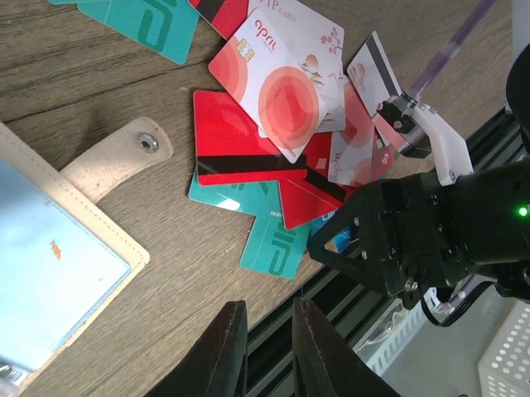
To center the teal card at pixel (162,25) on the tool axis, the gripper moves 0.06 meters left and 0.08 meters up.
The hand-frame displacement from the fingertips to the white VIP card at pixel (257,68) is 0.01 meters left, 0.06 meters up and 0.15 meters forward.
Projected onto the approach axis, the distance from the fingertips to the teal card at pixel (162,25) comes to 0.12 meters.
